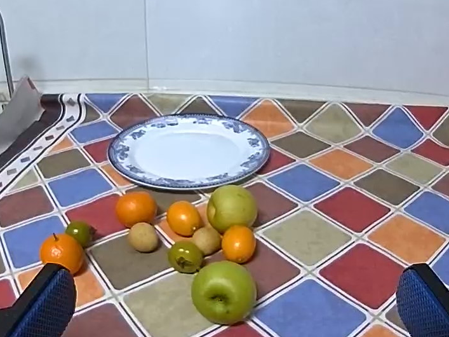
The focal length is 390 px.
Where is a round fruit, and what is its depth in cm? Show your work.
Location: (225, 290)
Edges: (192, 299), (257, 287)
Size in the image = sqrt((257 - 192)^2 + (299 - 287)^2) = 66 px
Real size: about 4.9 cm
Distance from the camera = focal length * real size / size in the image = 390 * 4.9 / 66 = 29.0 cm
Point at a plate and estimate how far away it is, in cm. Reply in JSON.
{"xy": [129, 166], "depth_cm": 48.1}
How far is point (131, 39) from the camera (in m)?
0.62
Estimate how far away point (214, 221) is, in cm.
36.7
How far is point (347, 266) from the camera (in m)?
0.34
